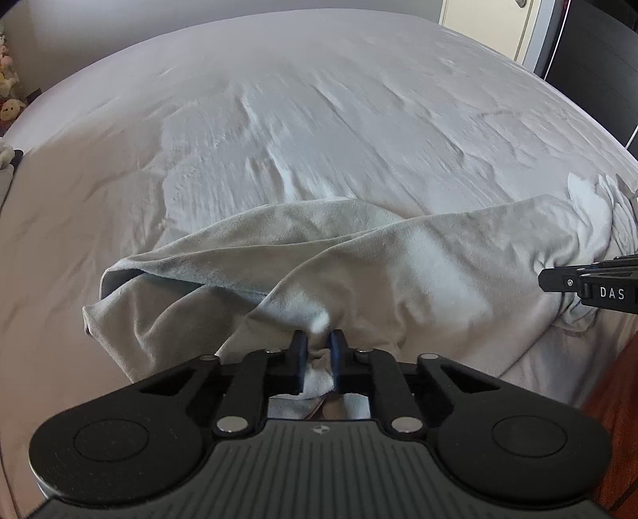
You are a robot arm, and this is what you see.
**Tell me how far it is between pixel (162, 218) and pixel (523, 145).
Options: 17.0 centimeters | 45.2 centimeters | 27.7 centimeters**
45.2 centimeters

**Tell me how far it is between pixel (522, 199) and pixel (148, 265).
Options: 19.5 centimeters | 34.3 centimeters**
34.3 centimeters

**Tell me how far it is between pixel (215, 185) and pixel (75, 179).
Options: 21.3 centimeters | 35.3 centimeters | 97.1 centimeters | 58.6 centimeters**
21.3 centimeters

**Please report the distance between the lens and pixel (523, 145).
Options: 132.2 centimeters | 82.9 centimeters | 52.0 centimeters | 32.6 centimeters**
32.6 centimeters

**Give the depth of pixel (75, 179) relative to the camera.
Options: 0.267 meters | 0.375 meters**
0.267 meters

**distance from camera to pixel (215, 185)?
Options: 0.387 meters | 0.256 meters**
0.256 meters

